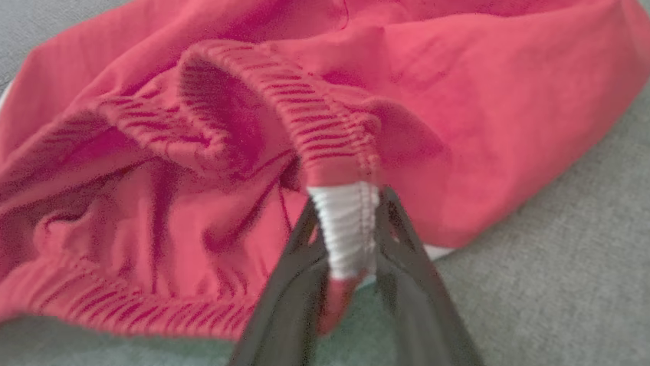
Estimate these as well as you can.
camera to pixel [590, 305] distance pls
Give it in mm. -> 96 mm from the camera.
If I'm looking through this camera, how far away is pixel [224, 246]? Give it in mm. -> 122 mm from the camera.
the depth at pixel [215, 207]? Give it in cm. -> That's 12.2 cm.
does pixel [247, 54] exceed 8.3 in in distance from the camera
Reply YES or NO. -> NO
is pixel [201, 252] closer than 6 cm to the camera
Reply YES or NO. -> NO
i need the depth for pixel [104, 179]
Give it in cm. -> Somewhere near 13.4 cm.
